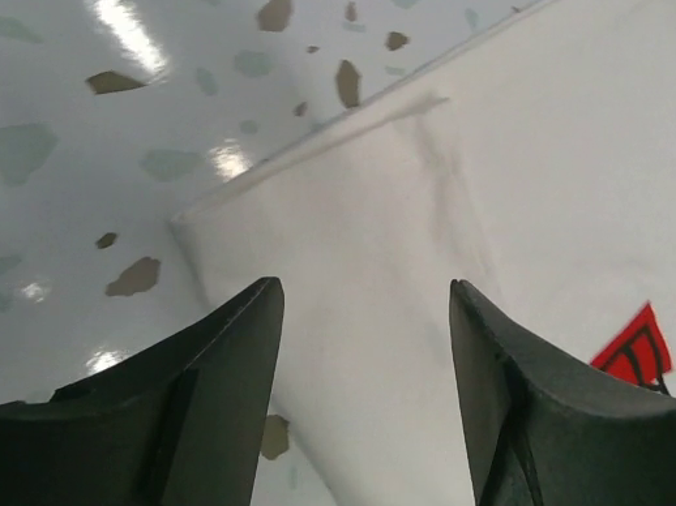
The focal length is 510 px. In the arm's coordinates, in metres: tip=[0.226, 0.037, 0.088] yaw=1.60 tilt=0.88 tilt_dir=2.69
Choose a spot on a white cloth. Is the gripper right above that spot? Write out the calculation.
White cloth: at (568, 187)
Spot straight below the gripper: (277, 246)
Error right in the picture ~ 0.180 m
Error up in the picture ~ 0.023 m
Picture right, in the arm's axes = (cos(yaw), sin(yaw)) = (cos(1.60), sin(1.60)) = (-0.029, 1.000)
Picture up, in the arm's axes = (-sin(yaw), cos(yaw)) = (-1.000, -0.029)
Move = error right * picture right + error up * picture up = 0.180 * (-0.029, 1.000) + 0.023 * (-1.000, -0.029) = (-0.028, 0.179) m
New position = tip + move = (0.226, 0.037) + (-0.028, 0.179) = (0.198, 0.216) m
Distance to move = sqrt((-0.028)**2 + 0.179**2) = 0.181 m
Lined up (within 0.02 m)? 0.181 >= 0.02, so no
